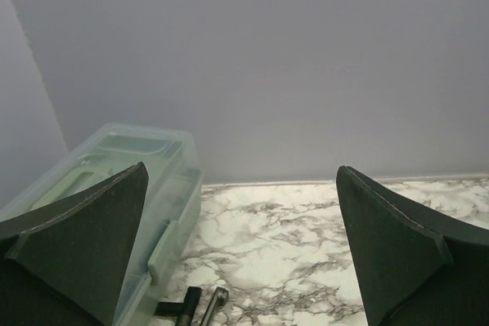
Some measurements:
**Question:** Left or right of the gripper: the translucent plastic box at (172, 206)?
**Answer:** Left

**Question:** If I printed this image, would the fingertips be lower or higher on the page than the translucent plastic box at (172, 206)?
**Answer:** Higher

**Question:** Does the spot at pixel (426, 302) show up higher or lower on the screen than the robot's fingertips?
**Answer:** Lower

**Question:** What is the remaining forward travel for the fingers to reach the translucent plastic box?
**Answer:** 17.4 cm

